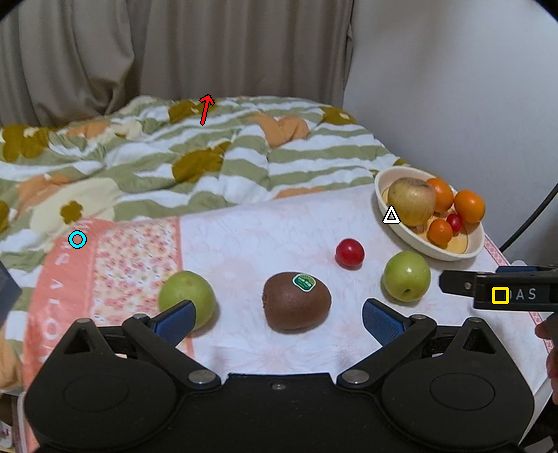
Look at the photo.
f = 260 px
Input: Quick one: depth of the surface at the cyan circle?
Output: From the viewpoint of this photo, the surface at the cyan circle is 264 mm away.
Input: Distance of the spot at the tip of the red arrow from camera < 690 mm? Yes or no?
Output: No.
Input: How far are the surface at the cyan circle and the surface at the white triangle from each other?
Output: The real-world distance between the surface at the cyan circle and the surface at the white triangle is approximately 404 mm.
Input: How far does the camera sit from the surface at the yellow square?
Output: The camera sees the surface at the yellow square at a depth of 117 mm.
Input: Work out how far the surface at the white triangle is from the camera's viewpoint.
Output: As far as I can tell, the surface at the white triangle is 306 mm from the camera.
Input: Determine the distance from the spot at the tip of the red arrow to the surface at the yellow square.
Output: The real-world distance between the spot at the tip of the red arrow and the surface at the yellow square is approximately 1416 mm.
